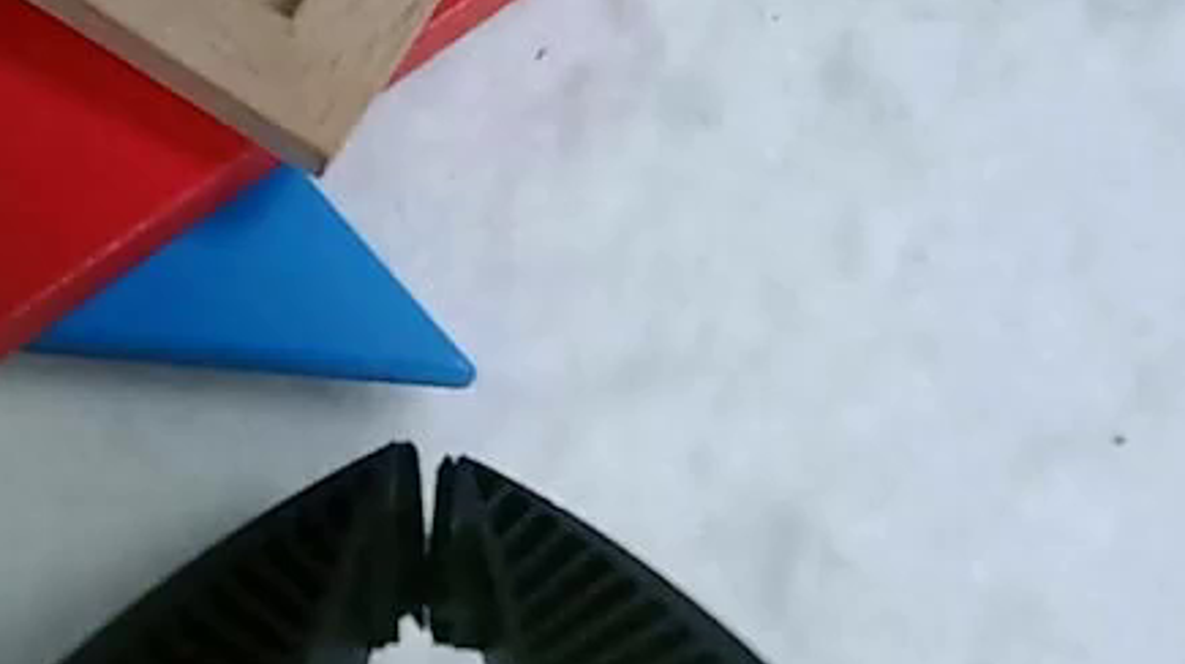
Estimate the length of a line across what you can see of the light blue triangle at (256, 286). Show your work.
Actual size: about 2.0 cm
Endpoints: (249, 372), (266, 177)
Size in pixels = sqrt((266 - 249)^2 + (372 - 177)^2) = 196 px
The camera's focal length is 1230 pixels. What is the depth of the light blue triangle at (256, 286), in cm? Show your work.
Distance from the camera = focal length * actual size / size in pixels = 1230 * 2.0 / 196 = 12.6 cm
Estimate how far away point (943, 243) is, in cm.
14.4
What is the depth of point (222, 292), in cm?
12.5
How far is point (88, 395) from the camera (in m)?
0.126
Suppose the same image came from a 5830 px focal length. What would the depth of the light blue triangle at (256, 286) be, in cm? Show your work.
Distance from the camera = focal length * actual size / size in pixels = 5830 * 2.0 / 196 = 59.5 cm
